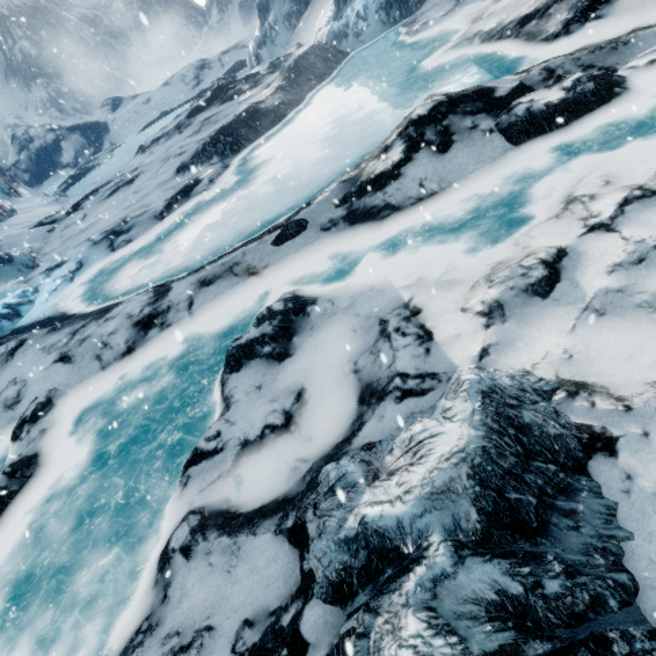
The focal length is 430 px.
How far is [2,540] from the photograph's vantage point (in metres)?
6.24

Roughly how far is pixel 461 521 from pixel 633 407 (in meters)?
1.89

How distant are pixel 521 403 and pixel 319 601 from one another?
6.57 ft

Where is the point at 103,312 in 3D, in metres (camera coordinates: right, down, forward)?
(-5.26, -0.32, 10.41)

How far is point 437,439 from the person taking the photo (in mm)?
2803

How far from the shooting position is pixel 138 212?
1695 centimetres

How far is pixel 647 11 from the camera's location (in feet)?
30.7

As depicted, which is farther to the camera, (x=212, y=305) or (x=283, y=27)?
(x=283, y=27)

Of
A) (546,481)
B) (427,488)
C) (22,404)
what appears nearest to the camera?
(427,488)

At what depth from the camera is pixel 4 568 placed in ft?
19.5

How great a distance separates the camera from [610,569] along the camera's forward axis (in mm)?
2529

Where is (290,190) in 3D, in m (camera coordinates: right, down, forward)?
(-1.03, -3.82, 12.56)

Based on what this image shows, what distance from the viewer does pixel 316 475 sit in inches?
164

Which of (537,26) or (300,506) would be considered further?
(537,26)

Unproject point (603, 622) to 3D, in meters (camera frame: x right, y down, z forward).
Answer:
(1.58, 1.69, 2.31)

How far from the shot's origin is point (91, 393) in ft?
27.5

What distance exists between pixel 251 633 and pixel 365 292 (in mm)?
4471

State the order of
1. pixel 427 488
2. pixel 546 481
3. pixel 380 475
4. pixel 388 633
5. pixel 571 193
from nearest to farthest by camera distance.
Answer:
pixel 388 633 → pixel 427 488 → pixel 546 481 → pixel 380 475 → pixel 571 193

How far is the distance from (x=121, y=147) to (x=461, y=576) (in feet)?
190

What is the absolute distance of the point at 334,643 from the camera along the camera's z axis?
8.63ft

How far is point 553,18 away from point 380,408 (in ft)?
39.8

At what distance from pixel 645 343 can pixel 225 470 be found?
4.50 metres

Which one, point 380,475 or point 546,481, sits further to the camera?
point 380,475
